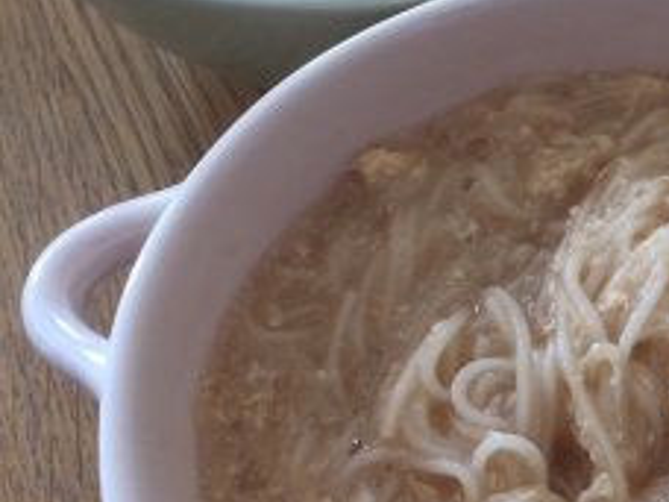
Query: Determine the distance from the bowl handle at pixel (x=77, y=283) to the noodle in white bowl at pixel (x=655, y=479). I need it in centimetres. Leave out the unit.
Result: 8.8
